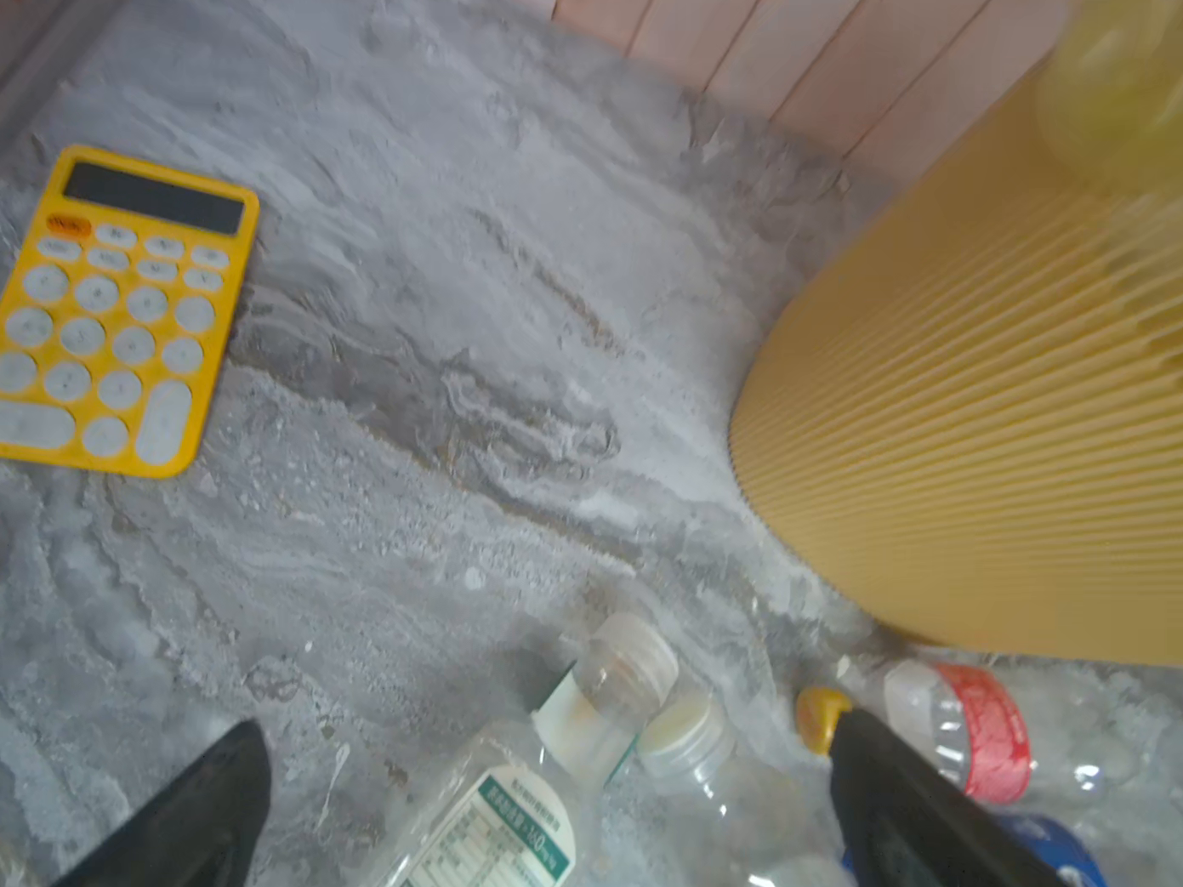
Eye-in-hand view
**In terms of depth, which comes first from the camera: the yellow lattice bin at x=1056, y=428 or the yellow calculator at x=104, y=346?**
Out of the yellow lattice bin at x=1056, y=428 and the yellow calculator at x=104, y=346, closest to the camera is the yellow lattice bin.

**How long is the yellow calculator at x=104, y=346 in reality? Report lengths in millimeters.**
The true length of the yellow calculator at x=104, y=346, not its pixel size, is 140 millimetres.

